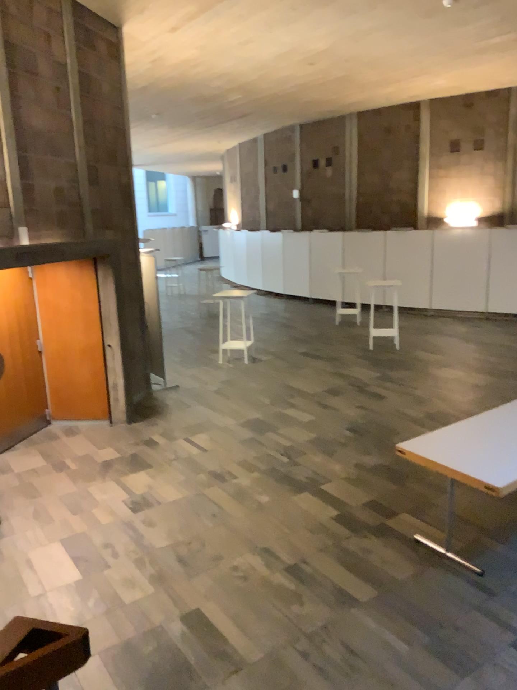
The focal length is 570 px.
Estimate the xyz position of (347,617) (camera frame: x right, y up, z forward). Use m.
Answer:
(0.55, -1.72, 3.51)

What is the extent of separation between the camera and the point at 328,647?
327cm

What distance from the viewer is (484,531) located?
4.35 m

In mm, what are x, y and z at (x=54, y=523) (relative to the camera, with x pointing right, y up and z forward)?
(-1678, -1528, 4695)

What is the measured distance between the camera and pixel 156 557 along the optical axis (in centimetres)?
418

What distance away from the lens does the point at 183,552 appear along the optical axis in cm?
424

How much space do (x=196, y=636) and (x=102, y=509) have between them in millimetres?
1784

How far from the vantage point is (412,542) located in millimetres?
4246

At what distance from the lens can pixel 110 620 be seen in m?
3.56

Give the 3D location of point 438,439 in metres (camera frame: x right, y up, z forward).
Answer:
(1.38, -0.77, 4.32)

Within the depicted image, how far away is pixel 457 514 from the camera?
4582mm

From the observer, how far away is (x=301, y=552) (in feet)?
13.7

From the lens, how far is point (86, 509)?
192 inches

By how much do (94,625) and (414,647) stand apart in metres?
1.92
